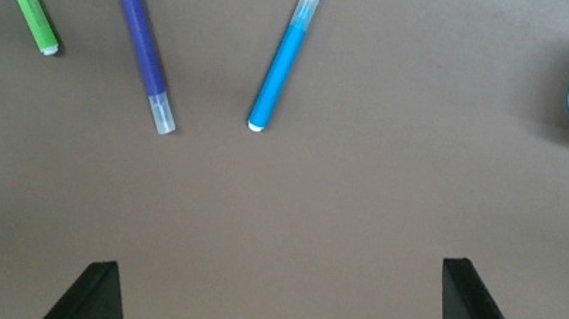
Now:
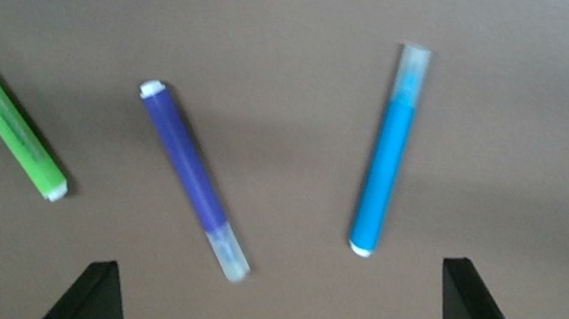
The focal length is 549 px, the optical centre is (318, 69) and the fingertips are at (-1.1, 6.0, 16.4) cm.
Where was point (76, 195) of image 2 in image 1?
[63, 55]
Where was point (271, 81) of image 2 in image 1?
out of view
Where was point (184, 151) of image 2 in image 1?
[142, 37]
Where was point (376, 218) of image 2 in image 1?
[268, 106]
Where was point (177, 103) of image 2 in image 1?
[143, 1]
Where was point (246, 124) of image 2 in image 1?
[188, 25]
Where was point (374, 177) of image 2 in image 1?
[271, 76]
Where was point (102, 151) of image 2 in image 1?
[86, 26]
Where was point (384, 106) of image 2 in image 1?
[285, 27]
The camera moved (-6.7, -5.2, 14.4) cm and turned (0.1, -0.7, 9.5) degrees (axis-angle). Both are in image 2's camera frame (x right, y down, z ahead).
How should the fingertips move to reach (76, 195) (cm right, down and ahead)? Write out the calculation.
Same point in image 1: (63, 55)
Lens distortion: small
With the camera's turn undone = (63, 55) rotated by (-0.1, 0.7, -9.5) degrees = (72, 98)
Shift in y = 98 - 195 = -97 px
Pixels from centre = 98 - 69 = 29 px
Depth = (focal length * move down - pixels from centre * move ahead) / shift = (549 * (-5.2) - 29 * 14.4) / (-97) = (-2854.8 - 417.6) / (-97) = -3272.4 / (-97) = 33.7 cm
Right of the camera ≈ -15.0 cm
Down from the camera ≈ 7.8 cm
Offset = (right, down, depth) - fingertips = (-15.0, 7.8, 33.7) - (-1.1, 6.0, 16.4) = (-13.9, 1.8, 17.3) cm
Between the fingers? no
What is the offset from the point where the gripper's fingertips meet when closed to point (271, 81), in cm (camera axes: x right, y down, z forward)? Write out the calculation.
Same point in image 1: out of view, so can't triangulate
Depth by eye ≈ 32.4 cm
Right of the camera = (x - centre x) * depth / focal length = (271 - 318) * 32.4 / 549 = -2.8 cm
Down from the camera = (y - centre y) * depth / focal length = (81 - 69) * 32.4 / 549 = 0.7 cm
Offset = (right, down, depth) - fingertips = (-2.8, 0.7, 32.4) - (-1.1, 6.0, 16.4) = (-1.7, -5.3, 16.0) cm
Between the fingers? no
